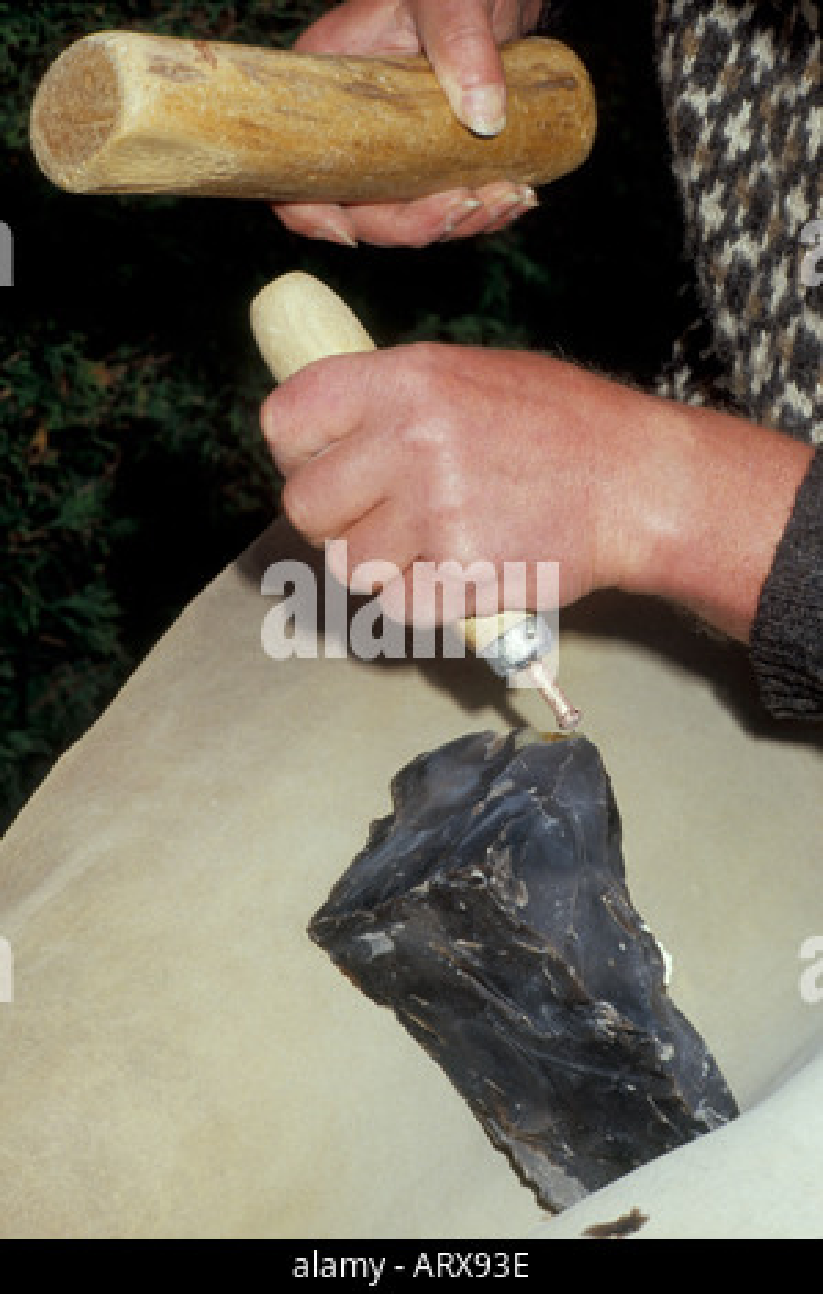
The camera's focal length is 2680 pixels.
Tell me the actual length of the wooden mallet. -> 185 millimeters.
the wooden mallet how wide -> 47 millimeters.
